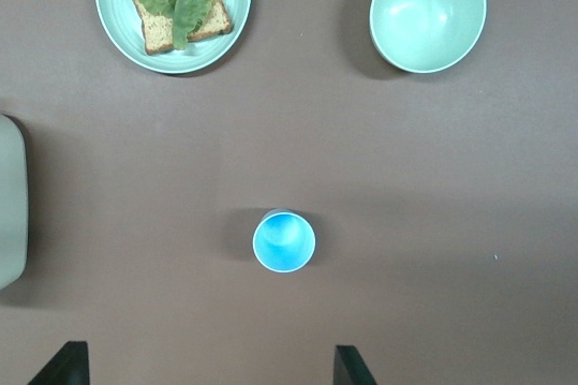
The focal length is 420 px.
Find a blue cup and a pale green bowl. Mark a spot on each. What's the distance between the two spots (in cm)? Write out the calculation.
Blue cup: pixel (283, 237), depth ≈ 58.8 cm
Pale green bowl: pixel (429, 6), depth ≈ 52.6 cm
Difference across the image ≈ 34.8 cm
Depth difference = 58.8 - 52.6 = 6.2 cm
Total distance = sqrt(difference across the image^2 + depth difference^2) = sqrt(34.8^2 + 6.2^2) = 35.3 cm
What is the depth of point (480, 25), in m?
0.486
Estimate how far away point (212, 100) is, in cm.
56.8
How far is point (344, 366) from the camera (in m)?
0.134
